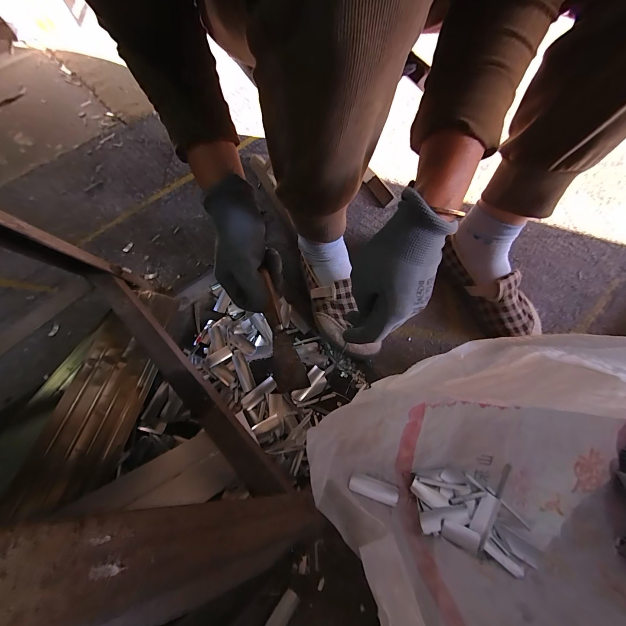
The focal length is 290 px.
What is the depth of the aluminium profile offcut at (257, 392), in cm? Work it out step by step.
Edge pixels: (241, 408), (274, 380)
Real size ≈ 7.0 cm
Size in pixels = sqrt((274 - 241)^2 + (408 - 380)^2) = 43 px
Distance = focal length * real size / size in pixels = 290 * 7.0 / 43 = 47.2 cm
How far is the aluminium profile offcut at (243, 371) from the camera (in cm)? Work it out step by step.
Edge pixels: (235, 350), (250, 391)
Real size ≈ 7.2 cm
Size in pixels = sqrt((250 - 235)^2 + (391 - 350)^2) = 44 px
Distance = focal length * real size / size in pixels = 290 * 7.2 / 44 = 47.5 cm
